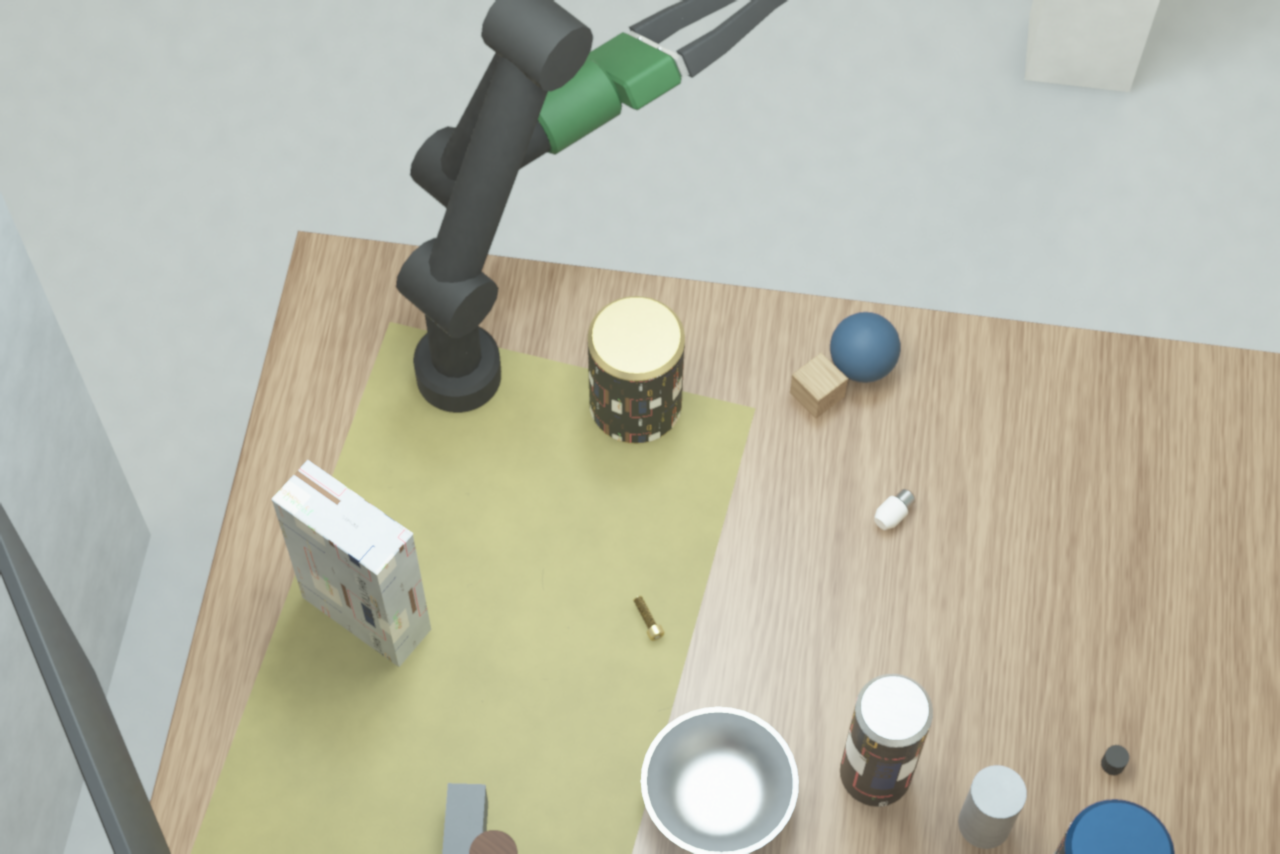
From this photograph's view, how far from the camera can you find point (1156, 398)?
5.810 ft

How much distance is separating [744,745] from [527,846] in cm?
17.4

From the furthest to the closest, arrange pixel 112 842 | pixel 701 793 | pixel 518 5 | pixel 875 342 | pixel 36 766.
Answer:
pixel 36 766, pixel 875 342, pixel 701 793, pixel 518 5, pixel 112 842

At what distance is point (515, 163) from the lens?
5.131 ft

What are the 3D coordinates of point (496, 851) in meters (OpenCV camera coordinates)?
(-0.088, 0.260, 1.352)

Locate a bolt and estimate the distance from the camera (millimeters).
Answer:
(649, 620), 1665 millimeters

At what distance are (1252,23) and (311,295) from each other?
59.80 inches

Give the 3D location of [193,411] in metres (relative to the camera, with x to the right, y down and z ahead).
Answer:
(-0.515, -0.018, 2.549)

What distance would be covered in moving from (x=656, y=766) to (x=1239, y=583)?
47.5cm

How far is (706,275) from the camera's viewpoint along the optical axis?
8.665 ft

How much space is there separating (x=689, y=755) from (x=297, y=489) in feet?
1.140

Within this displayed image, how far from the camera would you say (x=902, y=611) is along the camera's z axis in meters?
1.681

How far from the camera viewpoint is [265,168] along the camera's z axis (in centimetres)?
271.1

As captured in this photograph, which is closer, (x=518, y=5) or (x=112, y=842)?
(x=112, y=842)

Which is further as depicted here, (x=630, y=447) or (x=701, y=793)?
(x=630, y=447)

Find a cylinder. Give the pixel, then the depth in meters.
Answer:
(992, 807), 1.535 meters

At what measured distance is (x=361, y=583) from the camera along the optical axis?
60.99 inches

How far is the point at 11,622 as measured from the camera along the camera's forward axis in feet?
6.710

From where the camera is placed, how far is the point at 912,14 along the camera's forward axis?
283.0cm
